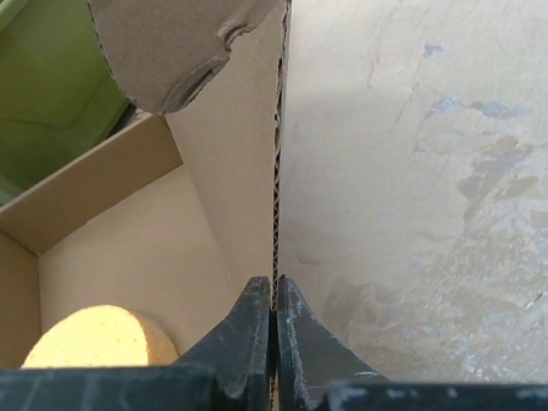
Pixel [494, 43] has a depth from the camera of 39.2 centimeters.
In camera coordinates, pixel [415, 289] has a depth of 29.5 centimeters.
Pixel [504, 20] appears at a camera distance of 40.4 centimeters.
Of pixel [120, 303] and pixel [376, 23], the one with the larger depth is pixel [376, 23].
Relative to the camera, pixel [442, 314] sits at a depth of 27.9 centimeters.
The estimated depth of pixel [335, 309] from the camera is 30.7 centimeters.
